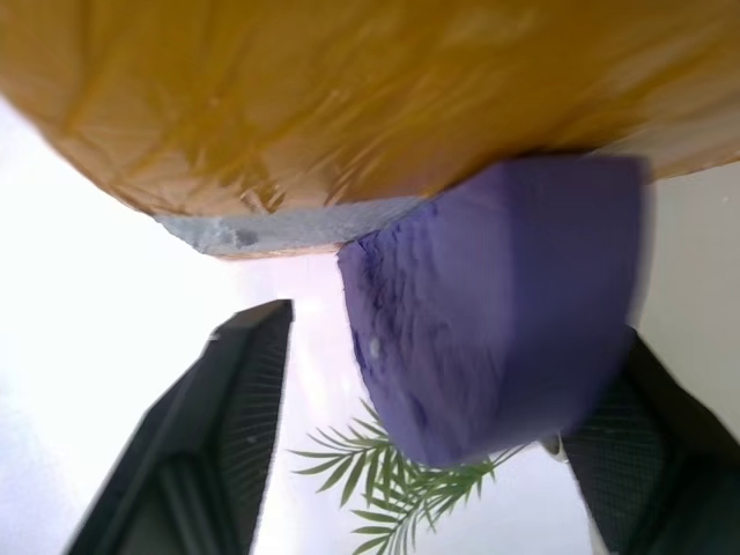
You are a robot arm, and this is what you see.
Of the spot at (x=377, y=328) and the spot at (x=172, y=207), which one is farther from the camera? Reply in plain English.

Comparing how far the spot at (x=172, y=207) and the spot at (x=377, y=328) are from the camera, the farther is the spot at (x=377, y=328).

Camera distance of the spot at (x=383, y=221)? Reply in plain English.

Measured from the camera, the spot at (x=383, y=221) is 9.4 cm away.

i need the depth for the spot at (x=139, y=179)
Reply in plain English.

The estimated depth of the spot at (x=139, y=179) from the camera is 6.3 cm.

the spot at (x=356, y=205) further than 10 cm from cam
Yes or no?

no

Please estimate how far the spot at (x=383, y=221) lies from the spot at (x=377, y=328). Reply in plain English.

Measured in 3D, the distance from the spot at (x=383, y=221) to the spot at (x=377, y=328) is 2.7 cm.

Report the depth value at the spot at (x=510, y=209). Reply in plain English.

The camera is separated from the spot at (x=510, y=209) by 5.8 cm.

How far is the spot at (x=510, y=209) located from the spot at (x=139, y=179)? Reply in plain English.

The estimated distance from the spot at (x=139, y=179) to the spot at (x=510, y=209) is 5.0 cm.

Tell me how far into the scene the spot at (x=315, y=190) sits, measured from the camera. Reply in plain English.

The spot at (x=315, y=190) is at a depth of 6.8 cm.

